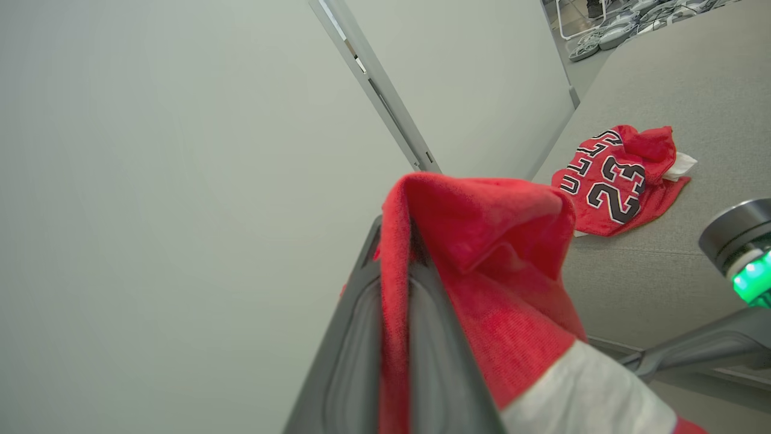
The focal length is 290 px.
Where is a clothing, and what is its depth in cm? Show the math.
Pixel: (622, 191)
Opposite edges: (602, 133), (649, 221)
Size in pixels = √((649 − 602)² + (221 − 133)²) = 100 px
Actual size ≈ 15.0 cm
Depth = focal length × actual size ÷ size in pixels = 290 × 15.0 ÷ 100 = 43.5 cm
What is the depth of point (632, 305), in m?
0.45
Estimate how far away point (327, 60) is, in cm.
64.5
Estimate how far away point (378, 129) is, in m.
0.73
